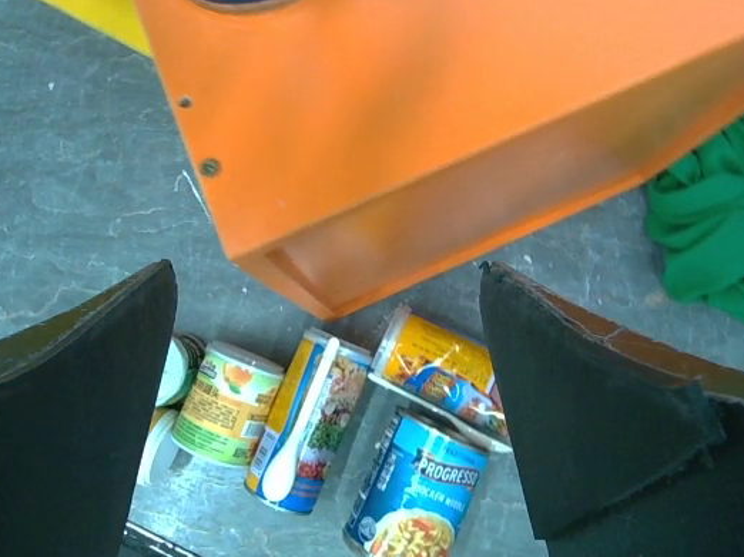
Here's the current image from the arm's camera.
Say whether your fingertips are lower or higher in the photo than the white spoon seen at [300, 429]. higher
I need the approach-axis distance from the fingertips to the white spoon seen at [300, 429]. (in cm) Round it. 7
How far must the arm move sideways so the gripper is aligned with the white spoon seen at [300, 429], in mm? 24 left
